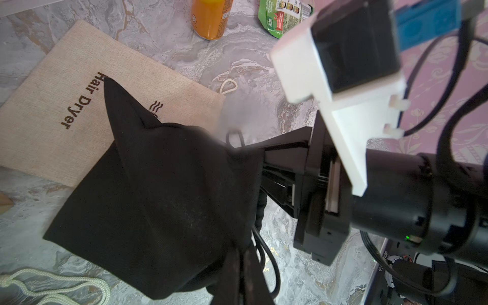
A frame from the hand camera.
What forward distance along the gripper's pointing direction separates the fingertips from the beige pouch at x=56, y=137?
The beige pouch at x=56, y=137 is 144 mm ahead.
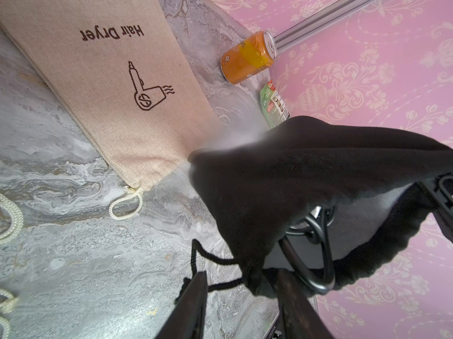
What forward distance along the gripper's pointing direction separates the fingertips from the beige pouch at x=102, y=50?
The beige pouch at x=102, y=50 is 220 mm ahead.
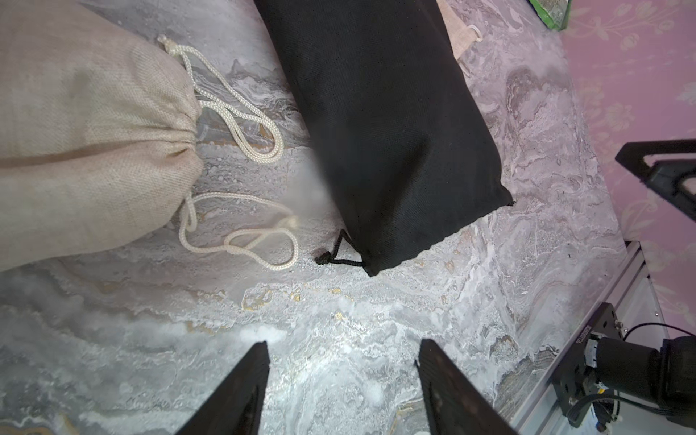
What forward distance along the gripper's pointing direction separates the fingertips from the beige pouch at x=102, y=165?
The beige pouch at x=102, y=165 is 40 mm ahead.
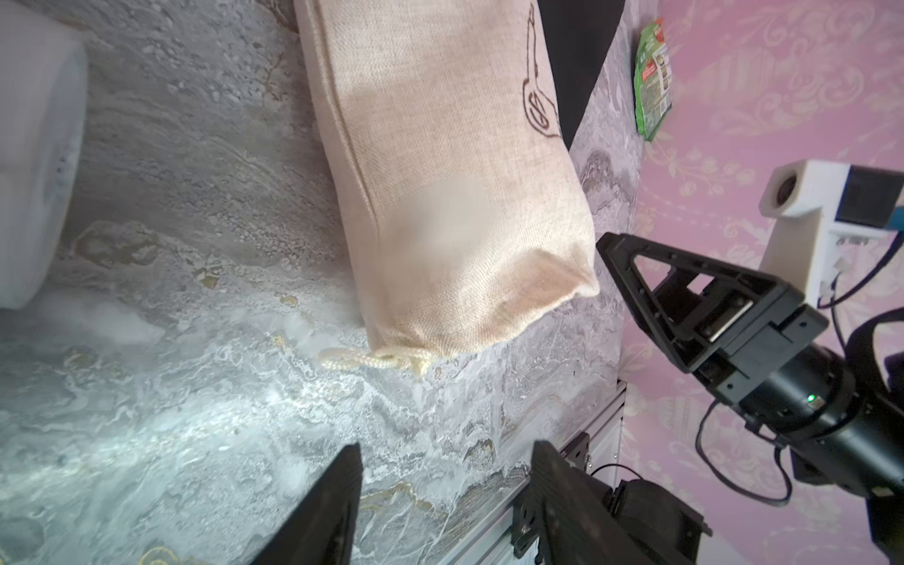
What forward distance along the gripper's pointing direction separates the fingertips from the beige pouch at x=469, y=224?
The beige pouch at x=469, y=224 is 64 mm ahead.
